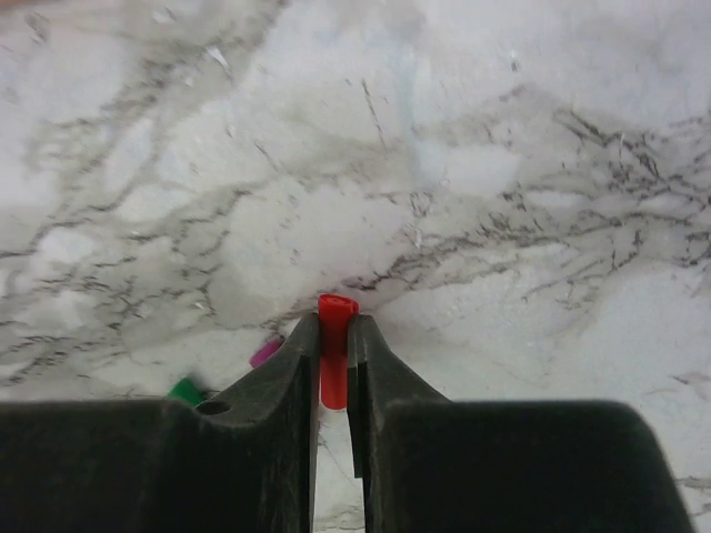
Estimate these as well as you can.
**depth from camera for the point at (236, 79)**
approximately 140 millimeters

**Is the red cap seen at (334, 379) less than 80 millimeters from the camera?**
no

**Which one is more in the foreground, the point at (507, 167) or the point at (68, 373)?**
the point at (507, 167)

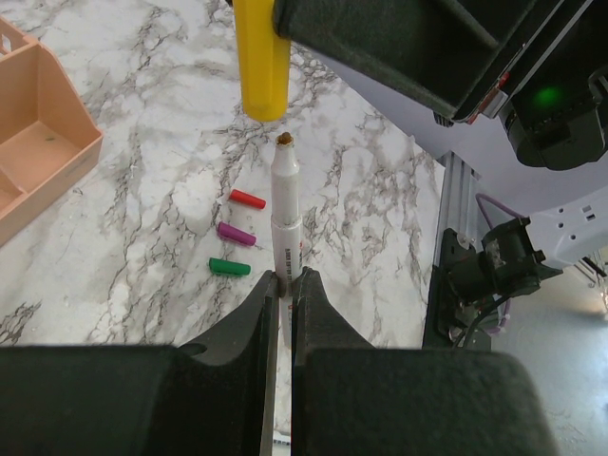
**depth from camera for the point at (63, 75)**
approximately 284 millimeters

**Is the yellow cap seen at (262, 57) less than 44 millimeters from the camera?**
no

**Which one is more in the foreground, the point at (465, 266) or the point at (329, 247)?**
the point at (329, 247)

